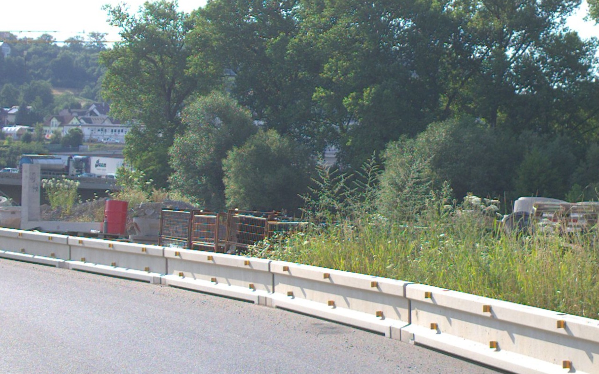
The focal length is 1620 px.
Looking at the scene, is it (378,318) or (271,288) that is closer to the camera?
(378,318)

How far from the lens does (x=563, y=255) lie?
41.8 feet

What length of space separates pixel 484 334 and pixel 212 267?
26.7 ft

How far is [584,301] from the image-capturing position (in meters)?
11.9

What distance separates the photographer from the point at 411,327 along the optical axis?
47.3ft

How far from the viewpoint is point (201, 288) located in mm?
20700

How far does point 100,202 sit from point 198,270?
82.6 ft

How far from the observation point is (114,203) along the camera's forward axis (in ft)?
149

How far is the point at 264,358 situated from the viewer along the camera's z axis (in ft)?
43.5

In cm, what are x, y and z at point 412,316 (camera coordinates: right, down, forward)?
(101, 114, 1441)

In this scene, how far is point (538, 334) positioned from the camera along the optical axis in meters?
11.6

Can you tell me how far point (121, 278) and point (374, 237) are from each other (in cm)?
672

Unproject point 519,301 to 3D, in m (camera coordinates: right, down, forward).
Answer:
(1.75, 0.91, 12.89)

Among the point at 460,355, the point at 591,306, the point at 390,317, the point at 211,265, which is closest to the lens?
the point at 591,306

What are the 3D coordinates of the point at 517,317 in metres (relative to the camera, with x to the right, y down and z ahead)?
(1.62, 0.96, 11.98)

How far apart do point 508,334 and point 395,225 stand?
558 cm

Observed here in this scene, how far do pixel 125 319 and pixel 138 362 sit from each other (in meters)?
3.70

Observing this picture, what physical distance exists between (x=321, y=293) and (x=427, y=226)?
6.03 feet

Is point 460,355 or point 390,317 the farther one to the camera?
point 390,317

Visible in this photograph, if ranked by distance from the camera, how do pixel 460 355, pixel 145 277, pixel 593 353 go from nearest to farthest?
pixel 593 353, pixel 460 355, pixel 145 277

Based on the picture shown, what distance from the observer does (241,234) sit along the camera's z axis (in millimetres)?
21878

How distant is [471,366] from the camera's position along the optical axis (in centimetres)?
1254

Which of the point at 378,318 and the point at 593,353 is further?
the point at 378,318
